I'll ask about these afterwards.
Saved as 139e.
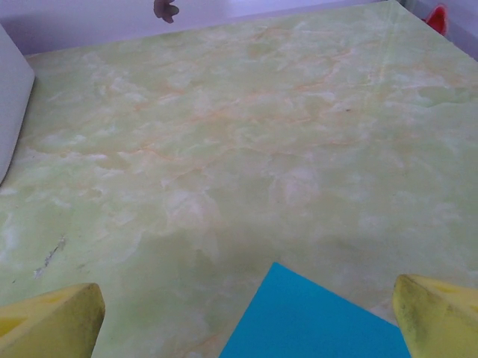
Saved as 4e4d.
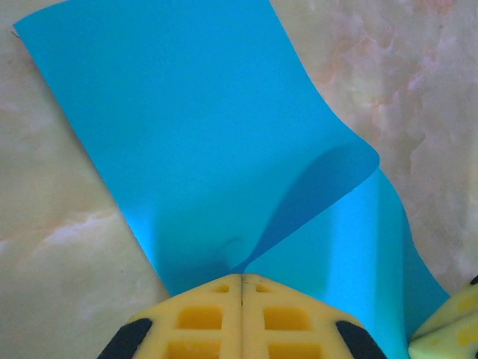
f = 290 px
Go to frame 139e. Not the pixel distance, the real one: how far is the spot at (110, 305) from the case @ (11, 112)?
206 mm
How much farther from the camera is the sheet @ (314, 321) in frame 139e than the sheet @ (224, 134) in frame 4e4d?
36 mm
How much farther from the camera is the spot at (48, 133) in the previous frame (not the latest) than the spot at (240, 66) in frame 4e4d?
144 mm
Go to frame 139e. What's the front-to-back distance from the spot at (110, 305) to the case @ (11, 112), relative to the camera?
96 mm
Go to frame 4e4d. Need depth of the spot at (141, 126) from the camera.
94 mm
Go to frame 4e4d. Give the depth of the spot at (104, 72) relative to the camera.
94 mm
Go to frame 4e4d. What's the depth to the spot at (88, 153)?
89 mm
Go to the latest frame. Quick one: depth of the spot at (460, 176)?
156 mm
